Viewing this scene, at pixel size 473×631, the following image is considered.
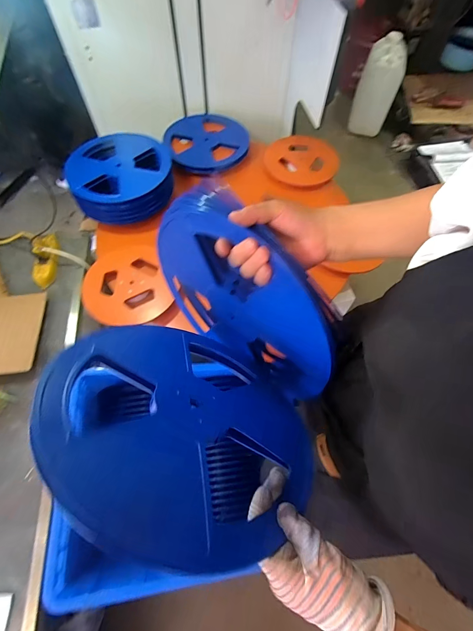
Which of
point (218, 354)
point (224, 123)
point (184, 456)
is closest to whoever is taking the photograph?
point (184, 456)

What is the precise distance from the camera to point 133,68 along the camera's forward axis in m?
1.130

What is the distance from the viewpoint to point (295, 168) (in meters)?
1.152

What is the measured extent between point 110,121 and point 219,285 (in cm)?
124.3

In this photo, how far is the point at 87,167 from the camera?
0.983 metres

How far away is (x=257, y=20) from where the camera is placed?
40.97 inches

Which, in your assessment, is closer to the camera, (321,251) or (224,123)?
(321,251)

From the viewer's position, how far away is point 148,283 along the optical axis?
2.943 feet

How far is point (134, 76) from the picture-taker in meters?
1.147

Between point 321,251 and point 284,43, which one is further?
point 284,43

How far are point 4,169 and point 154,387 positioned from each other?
2272 mm

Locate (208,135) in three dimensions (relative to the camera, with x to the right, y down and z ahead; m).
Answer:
(-0.108, -0.690, 1.184)

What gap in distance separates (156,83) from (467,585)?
1.511 meters

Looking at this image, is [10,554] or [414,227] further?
[10,554]

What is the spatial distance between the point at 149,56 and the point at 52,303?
0.936m

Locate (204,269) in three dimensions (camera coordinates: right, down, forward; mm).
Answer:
(-45, -64, 430)

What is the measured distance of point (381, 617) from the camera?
0.256 meters

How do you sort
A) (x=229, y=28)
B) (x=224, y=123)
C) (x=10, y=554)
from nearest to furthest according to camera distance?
(x=10, y=554), (x=229, y=28), (x=224, y=123)

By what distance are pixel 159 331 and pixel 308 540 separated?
0.325 metres

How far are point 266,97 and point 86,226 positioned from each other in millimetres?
1069

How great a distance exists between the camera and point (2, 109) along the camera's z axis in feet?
5.040

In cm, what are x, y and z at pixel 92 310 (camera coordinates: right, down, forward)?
(-38.9, -1.4, 83.4)

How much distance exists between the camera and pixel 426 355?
24.5cm
